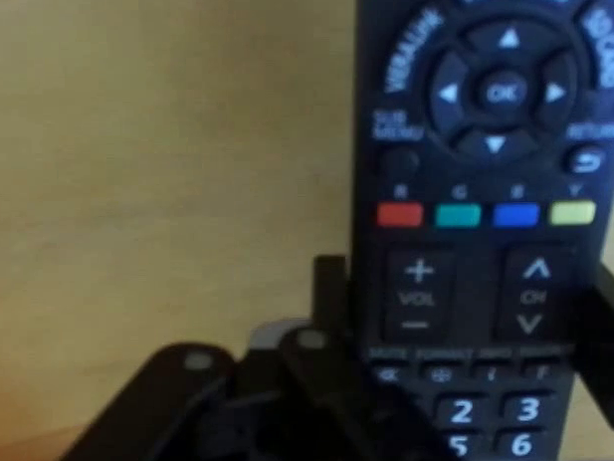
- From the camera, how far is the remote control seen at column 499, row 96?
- Somewhere near 12.2 centimeters.
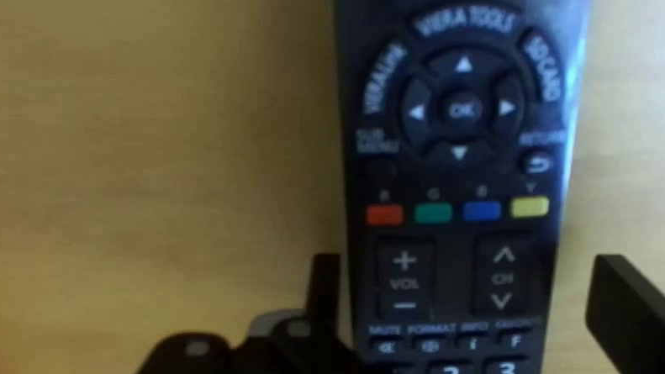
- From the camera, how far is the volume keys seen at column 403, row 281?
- Somewhere near 14.3 centimeters.
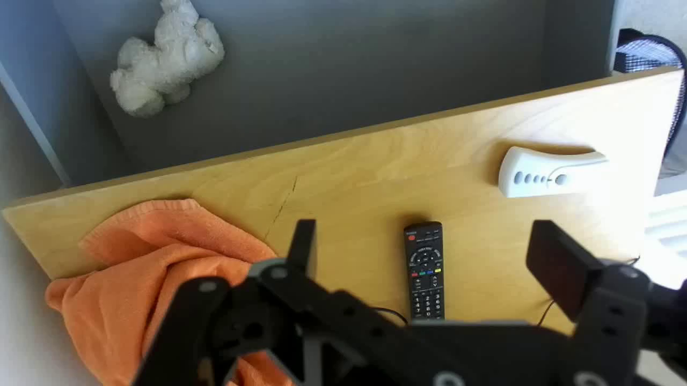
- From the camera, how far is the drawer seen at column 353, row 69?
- Somewhere near 64.5 centimeters.
